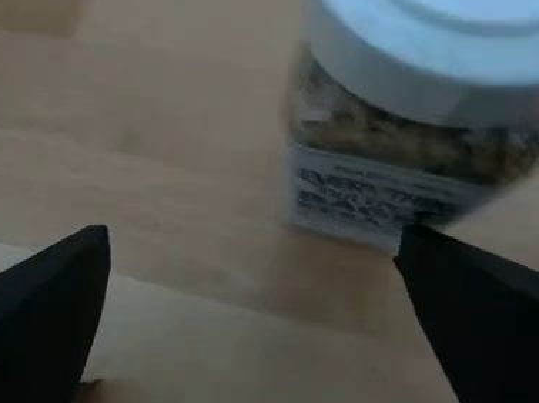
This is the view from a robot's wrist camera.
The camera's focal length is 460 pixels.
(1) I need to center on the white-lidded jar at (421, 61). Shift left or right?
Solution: right
